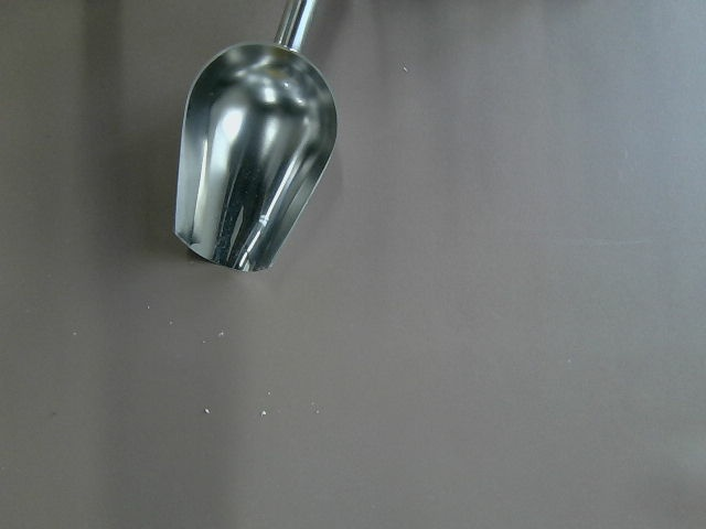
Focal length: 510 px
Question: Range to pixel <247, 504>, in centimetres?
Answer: Around 36.0 cm.

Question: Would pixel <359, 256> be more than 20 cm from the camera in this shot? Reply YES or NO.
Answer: YES

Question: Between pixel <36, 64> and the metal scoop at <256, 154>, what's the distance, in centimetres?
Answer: Close to 17.2 cm.

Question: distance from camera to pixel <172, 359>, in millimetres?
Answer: I'd say 357 mm.

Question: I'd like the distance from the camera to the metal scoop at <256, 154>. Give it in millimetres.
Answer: I'd say 330 mm.

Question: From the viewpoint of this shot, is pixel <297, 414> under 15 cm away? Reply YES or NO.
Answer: NO

